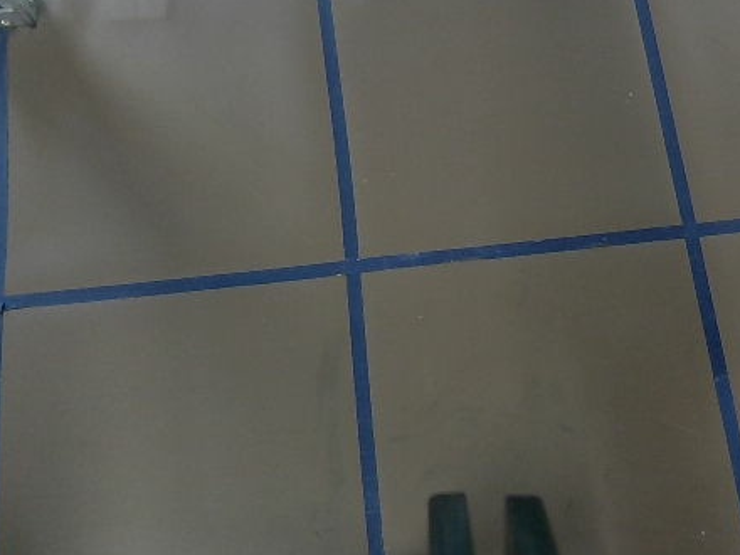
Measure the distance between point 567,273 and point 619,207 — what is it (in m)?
0.061

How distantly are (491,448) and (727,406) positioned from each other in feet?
0.517

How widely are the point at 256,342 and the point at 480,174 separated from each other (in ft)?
0.635

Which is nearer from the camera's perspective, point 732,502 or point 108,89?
point 732,502

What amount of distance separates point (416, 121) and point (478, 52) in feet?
0.234

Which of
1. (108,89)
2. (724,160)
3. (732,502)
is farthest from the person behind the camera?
(108,89)

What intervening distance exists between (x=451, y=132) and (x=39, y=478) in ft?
1.178

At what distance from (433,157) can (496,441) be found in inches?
7.94

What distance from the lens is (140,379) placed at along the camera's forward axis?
0.532 meters

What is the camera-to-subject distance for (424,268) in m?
0.536

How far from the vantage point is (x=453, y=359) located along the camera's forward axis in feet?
1.708

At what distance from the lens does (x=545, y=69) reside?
563 mm

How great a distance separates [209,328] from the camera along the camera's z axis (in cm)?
53.7

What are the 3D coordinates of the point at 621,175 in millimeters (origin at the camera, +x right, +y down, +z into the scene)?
(178, -72, 541)

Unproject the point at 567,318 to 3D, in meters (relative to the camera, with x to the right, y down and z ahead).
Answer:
(0.133, 0.028, 0.521)

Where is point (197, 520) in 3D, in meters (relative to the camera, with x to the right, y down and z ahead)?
(-0.109, 0.154, 0.509)

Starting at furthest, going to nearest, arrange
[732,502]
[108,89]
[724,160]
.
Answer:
[108,89] → [724,160] → [732,502]

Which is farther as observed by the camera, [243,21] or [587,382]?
[243,21]

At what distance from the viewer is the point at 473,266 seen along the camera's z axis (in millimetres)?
534

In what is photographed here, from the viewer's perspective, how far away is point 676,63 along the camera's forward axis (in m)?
0.557

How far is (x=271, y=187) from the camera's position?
55.7 cm

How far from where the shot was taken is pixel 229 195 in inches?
21.94

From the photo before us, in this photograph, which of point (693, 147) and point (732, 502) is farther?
point (693, 147)
